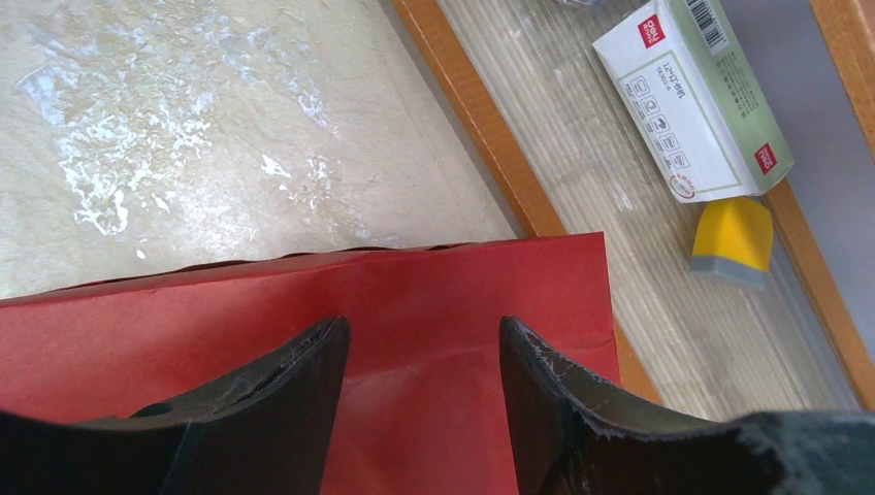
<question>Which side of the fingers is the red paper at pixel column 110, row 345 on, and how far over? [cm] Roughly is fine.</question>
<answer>Left 9 cm</answer>
